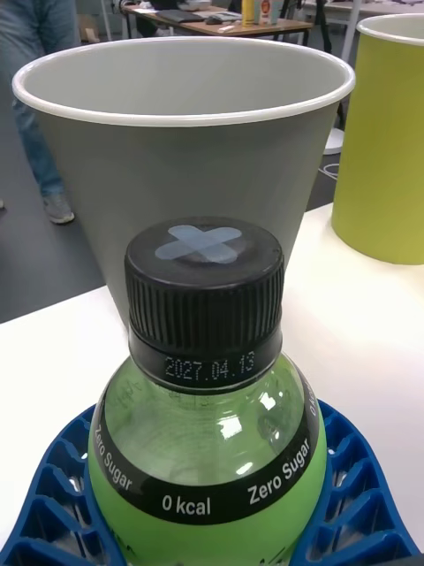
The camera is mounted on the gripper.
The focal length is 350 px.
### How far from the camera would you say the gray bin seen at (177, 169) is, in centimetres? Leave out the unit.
17

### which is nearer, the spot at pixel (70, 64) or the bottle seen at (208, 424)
bottle seen at (208, 424)

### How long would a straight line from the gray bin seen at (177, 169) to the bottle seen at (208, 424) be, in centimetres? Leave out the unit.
13

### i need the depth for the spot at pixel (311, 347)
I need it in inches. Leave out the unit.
13

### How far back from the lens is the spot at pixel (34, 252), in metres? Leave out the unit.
1.59

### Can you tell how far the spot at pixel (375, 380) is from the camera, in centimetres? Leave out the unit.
31

